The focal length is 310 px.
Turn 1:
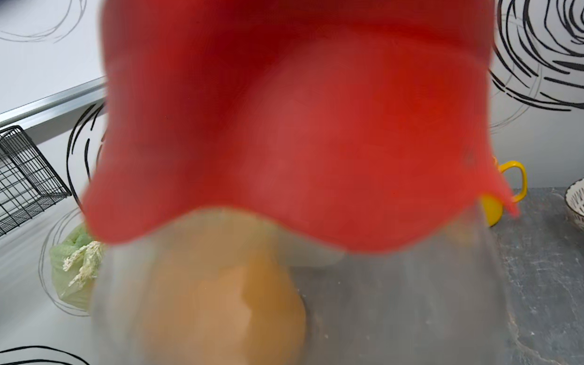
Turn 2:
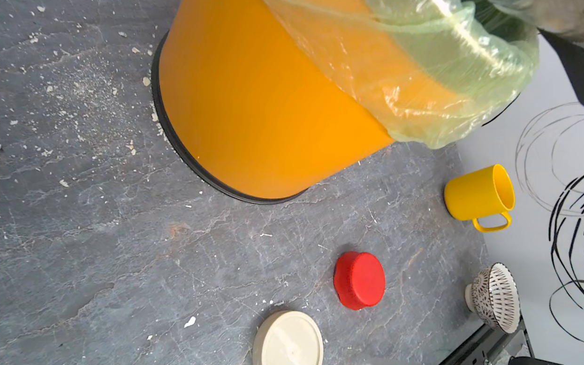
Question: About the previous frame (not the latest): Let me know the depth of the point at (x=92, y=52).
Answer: 23.1 in.

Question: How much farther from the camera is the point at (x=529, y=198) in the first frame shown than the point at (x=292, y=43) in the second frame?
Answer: 12.6 in.

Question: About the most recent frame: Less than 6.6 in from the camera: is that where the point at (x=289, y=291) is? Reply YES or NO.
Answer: NO.

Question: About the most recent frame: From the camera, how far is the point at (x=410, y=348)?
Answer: 17.5 in.

